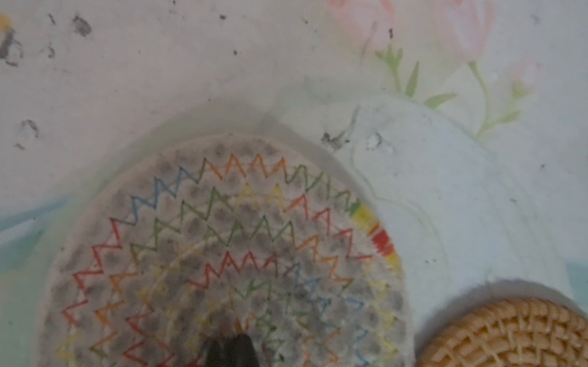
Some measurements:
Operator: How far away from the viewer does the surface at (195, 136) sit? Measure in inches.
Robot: 3.9 in
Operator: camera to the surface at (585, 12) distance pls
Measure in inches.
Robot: 5.9 in
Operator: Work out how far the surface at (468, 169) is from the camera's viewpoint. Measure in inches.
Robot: 5.2 in
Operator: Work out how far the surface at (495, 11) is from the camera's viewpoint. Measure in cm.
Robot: 13.5 cm
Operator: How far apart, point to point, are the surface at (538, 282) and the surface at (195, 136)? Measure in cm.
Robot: 13.1 cm
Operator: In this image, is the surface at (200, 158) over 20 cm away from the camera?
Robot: no
